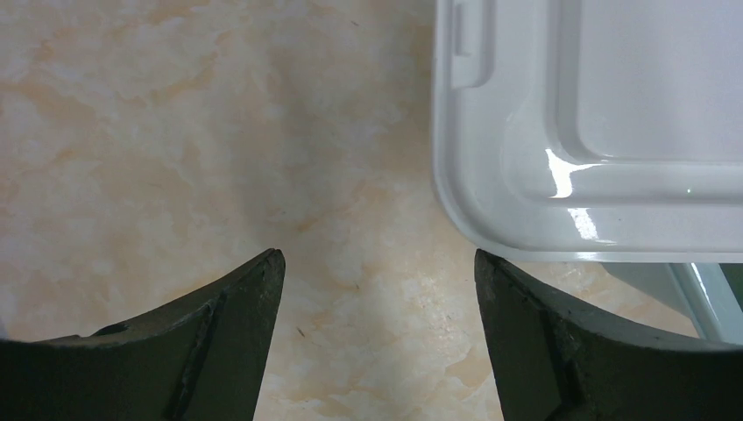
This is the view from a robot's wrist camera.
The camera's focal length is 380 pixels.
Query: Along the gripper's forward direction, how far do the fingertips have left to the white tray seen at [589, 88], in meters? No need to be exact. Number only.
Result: 0.03
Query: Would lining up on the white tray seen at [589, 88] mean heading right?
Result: Yes
